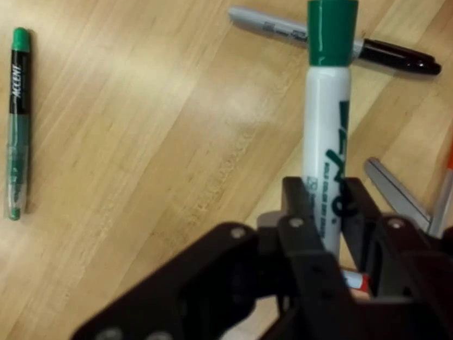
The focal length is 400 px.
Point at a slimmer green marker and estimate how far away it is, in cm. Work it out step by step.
Pixel: (18, 125)
Endpoints: (15, 220), (22, 28)
Size in the image = √((22 - 15)² + (220 - 28)²) = 192 px
True size ≈ 13.3 cm
Depth = focal length × true size / size in the image = 400 × 13.3 / 192 = 27.7 cm
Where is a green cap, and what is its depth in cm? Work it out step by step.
Pixel: (331, 9)
Endpoints: (308, 25), (355, 25)
Size in the image = 355 - 308 = 47 px
True size ≈ 1.7 cm
Depth = focal length × true size / size in the image = 400 × 1.7 / 47 = 14.5 cm
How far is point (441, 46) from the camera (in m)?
0.25
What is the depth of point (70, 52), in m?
0.27
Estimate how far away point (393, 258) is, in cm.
10.9
